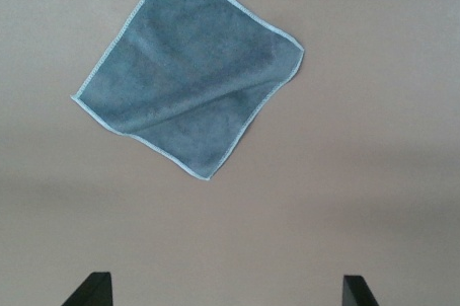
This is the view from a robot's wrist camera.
How far must the arm move sideways so the gripper is aligned with the grey cloth seen at (192,67)? In centimeters, please. Leave out the unit. Use signs: + is left.

7

How far past the fingertips, in the pointing direction, is the grey cloth seen at (192,67)? In centimeters, please. Leave out the unit.

39

What is the up/down distance the TCP must travel in the tool frame to align with the grey cloth seen at (192,67)? In centimeters, please. Leave out the unit. Positive means down.

-12

